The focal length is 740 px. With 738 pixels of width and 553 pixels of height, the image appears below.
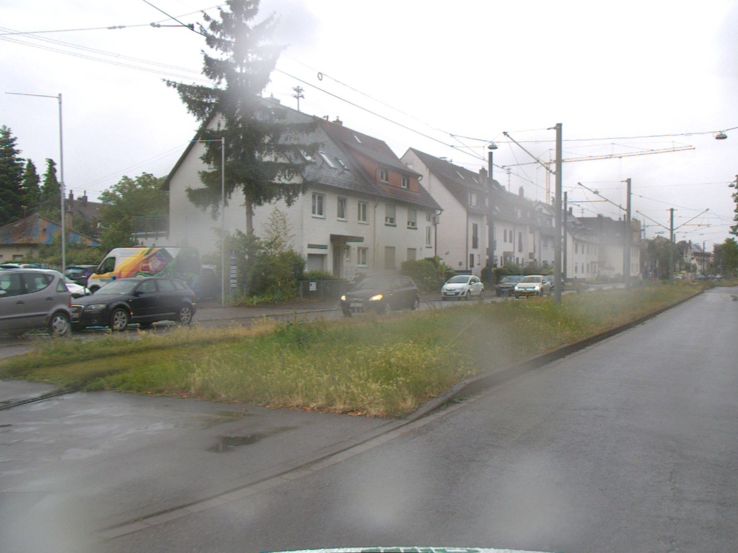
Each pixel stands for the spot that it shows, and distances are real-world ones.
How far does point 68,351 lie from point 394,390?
258 inches

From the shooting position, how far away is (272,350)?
1094 centimetres

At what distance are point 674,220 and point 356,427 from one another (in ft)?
218

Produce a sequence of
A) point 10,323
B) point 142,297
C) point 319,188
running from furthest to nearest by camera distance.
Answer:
point 319,188
point 142,297
point 10,323

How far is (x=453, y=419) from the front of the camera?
25.9ft

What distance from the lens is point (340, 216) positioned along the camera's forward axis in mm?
46817

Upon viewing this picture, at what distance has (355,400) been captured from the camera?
8073 millimetres

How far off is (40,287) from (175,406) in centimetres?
1069

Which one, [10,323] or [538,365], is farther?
[10,323]

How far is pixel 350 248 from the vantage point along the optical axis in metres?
47.9

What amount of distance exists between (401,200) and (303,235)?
534 inches

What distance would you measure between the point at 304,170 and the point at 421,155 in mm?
34334

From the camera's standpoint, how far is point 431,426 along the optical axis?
284 inches

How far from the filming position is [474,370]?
32.6 ft

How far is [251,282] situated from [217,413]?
26.1 metres

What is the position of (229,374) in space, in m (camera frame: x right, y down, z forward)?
(-1.65, 1.11, 8.89)

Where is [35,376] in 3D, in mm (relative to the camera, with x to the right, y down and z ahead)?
(-4460, 1278, 10032)

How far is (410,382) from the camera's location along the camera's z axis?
853 centimetres

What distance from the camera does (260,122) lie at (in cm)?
3741

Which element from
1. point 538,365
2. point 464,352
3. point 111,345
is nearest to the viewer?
point 464,352

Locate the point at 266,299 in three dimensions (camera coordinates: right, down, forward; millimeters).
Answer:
(-4741, 1007, 34527)

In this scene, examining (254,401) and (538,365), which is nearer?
(254,401)

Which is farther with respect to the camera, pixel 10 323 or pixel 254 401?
pixel 10 323
